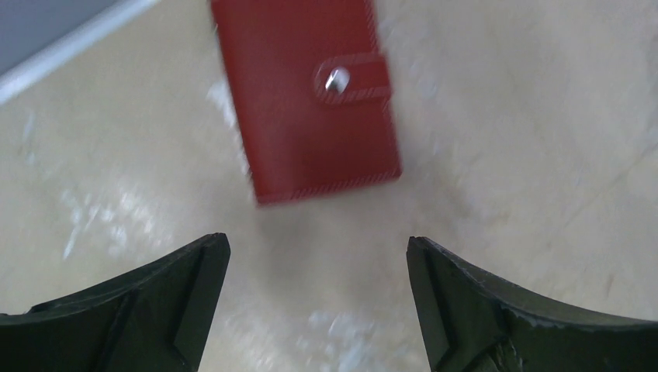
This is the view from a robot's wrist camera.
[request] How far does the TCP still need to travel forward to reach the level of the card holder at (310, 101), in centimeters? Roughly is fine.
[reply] 6
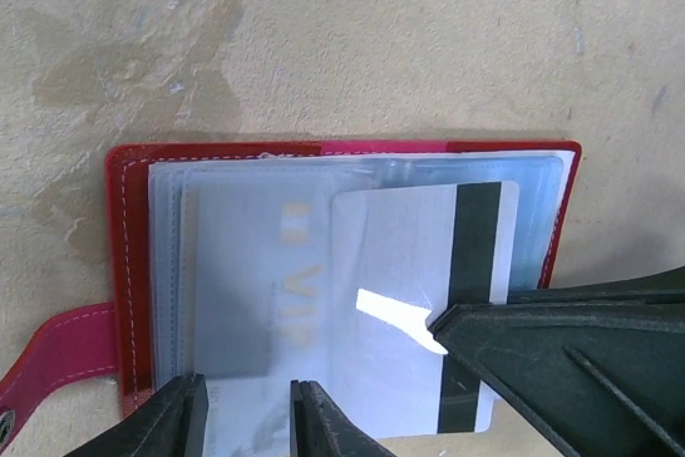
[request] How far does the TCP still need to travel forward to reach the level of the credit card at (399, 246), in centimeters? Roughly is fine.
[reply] 4
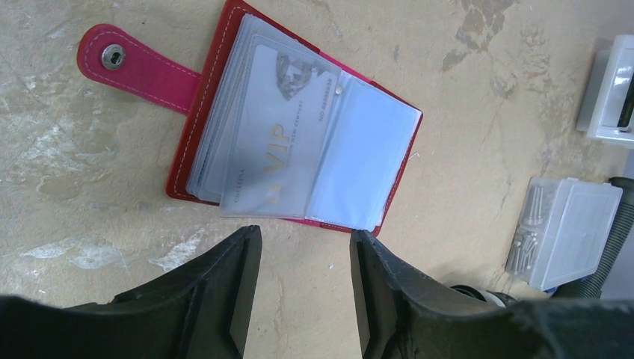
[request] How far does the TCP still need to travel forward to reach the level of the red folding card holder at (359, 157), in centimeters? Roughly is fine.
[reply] 8
